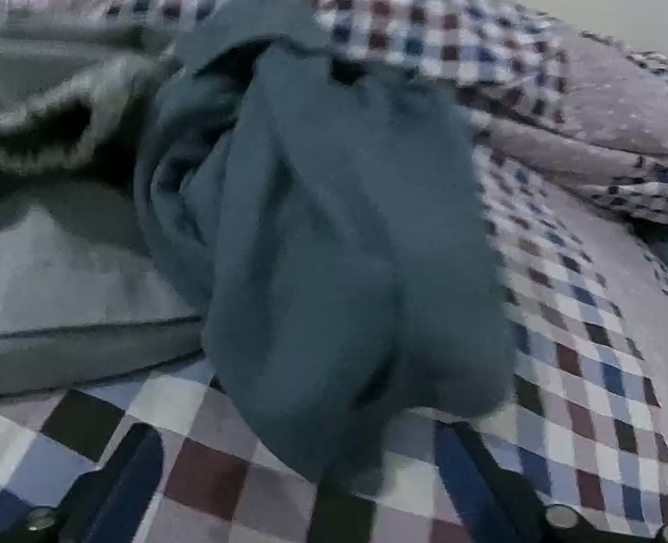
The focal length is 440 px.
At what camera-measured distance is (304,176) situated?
0.549ft

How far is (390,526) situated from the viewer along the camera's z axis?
147 mm

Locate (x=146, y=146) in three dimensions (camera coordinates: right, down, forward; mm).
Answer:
(-89, -62, 191)

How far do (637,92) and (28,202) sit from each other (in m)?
0.772

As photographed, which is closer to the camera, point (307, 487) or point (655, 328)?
point (307, 487)

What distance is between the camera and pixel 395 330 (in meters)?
0.140

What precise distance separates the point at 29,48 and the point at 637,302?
609mm

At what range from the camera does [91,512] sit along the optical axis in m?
0.064

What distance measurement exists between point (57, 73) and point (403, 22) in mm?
446

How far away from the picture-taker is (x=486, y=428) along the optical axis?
0.201 m

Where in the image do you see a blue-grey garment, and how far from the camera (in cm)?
[327, 259], 15.3 cm

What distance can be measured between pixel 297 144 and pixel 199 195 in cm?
4.6

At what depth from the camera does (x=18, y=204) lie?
16.1cm

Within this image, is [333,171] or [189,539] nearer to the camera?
[189,539]

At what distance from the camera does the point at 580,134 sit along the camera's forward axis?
21.81 inches

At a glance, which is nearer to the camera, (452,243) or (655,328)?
(452,243)

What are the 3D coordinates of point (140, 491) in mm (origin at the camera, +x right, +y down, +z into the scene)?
(-44, 49, 83)

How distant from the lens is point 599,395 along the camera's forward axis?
0.850 ft
